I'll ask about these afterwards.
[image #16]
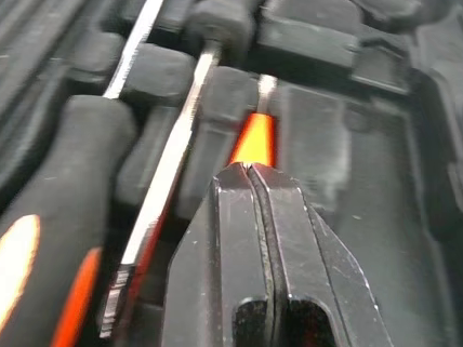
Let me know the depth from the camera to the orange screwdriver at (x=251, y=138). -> about 118 mm
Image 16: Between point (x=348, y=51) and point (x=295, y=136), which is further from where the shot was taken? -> point (x=348, y=51)
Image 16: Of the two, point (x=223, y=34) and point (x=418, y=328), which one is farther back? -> point (x=223, y=34)
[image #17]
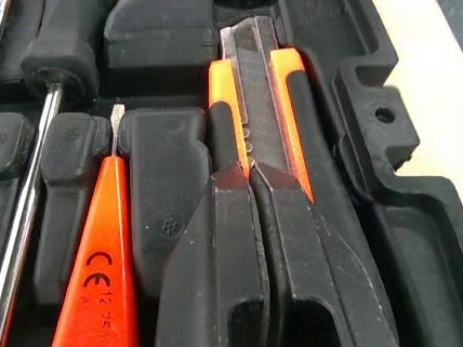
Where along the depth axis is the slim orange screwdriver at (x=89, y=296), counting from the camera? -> about 89 mm
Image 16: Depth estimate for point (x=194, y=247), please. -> about 90 mm
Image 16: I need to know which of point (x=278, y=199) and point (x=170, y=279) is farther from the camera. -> point (x=278, y=199)
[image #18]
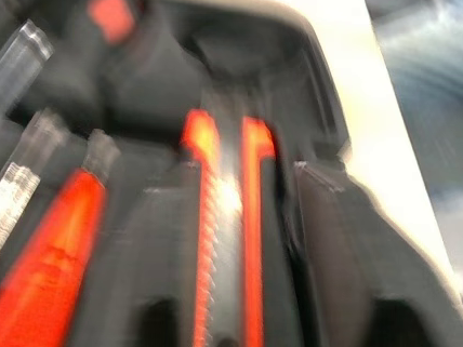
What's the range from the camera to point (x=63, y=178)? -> about 115 mm
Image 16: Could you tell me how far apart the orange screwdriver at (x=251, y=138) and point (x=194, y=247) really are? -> about 40 mm
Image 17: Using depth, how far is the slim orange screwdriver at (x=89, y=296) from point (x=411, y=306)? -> about 66 mm
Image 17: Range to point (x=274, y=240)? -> about 67 mm
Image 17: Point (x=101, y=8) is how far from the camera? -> about 137 mm
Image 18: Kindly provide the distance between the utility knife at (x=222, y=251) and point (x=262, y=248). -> about 10 mm
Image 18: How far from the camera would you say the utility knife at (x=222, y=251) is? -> about 107 mm
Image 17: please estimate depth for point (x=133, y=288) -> about 92 mm
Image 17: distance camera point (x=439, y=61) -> about 164 mm
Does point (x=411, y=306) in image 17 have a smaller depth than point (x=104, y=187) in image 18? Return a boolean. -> true
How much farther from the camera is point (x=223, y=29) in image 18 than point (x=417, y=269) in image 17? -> 82 mm
